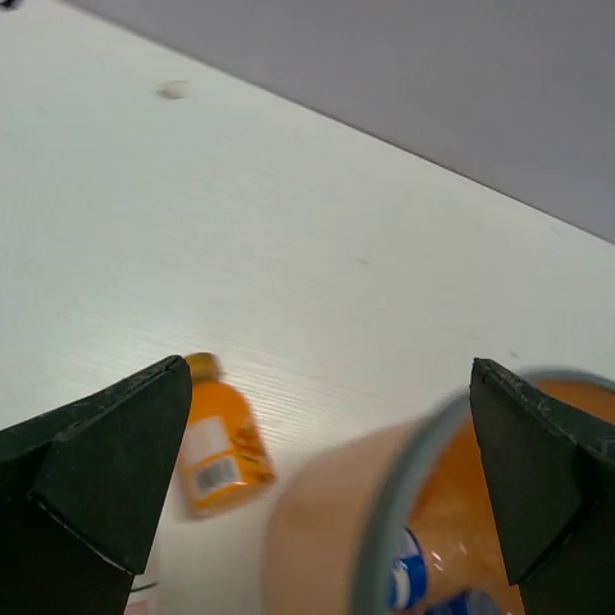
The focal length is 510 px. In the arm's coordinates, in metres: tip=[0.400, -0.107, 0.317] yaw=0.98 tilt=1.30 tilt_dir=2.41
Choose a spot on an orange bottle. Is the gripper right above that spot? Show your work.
Orange bottle: at (226, 468)
Going straight down, the gripper lands at: (191, 452)
Error right in the image ≈ 0.022 m
Error up in the image ≈ -0.010 m
Image right, in the arm's axes = (cos(yaw), sin(yaw)) = (cos(0.98), sin(0.98)) = (0.557, 0.830)
Image up, in the arm's axes = (-sin(yaw), cos(yaw)) = (-0.830, 0.557)
Move = error right × image right + error up × image up = 0.022 × (0.557, 0.830) + (-0.010) × (-0.830, 0.557) = (0.021, 0.013) m
Goal = tip + move = (0.400, -0.107) + (0.021, 0.013) = (0.421, -0.094) m
Length of the move = √(0.021² + 0.013²) = 0.025 m
Lined up (within 0.02 m)? 0.025 ≥ 0.02, so no
